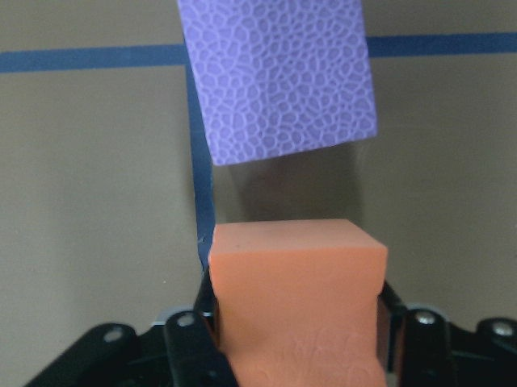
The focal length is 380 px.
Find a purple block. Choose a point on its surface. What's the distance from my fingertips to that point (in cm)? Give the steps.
Where the fingertips would meet: pixel (292, 283), depth ≈ 15.9 cm
Purple block: pixel (280, 66), depth ≈ 12.5 cm
Forward = object depth - fingertip depth = 12.5 - 15.9 = -3.4 cm
Right of the fingertips ≈ -0.6 cm
Down from the fingertips ≈ -8.0 cm
Straight-line distance = sqrt(forward^2 + right^2 + down^2) = sqrt((-3.4)^2 + (-0.6)^2 + (-8.0)^2) = 8.7 cm
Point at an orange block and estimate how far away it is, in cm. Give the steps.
Position in the image: (296, 284)
Edge pixels: (219, 303), (376, 303)
Size in the image = 376 - 219 = 157 px
Real size ≈ 5.4 cm
Distance from the camera = focal length * real size / size in the image = 380 * 5.4 / 157 = 13.1 cm
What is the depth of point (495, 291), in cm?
21.2
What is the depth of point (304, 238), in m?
0.145
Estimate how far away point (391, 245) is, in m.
0.206
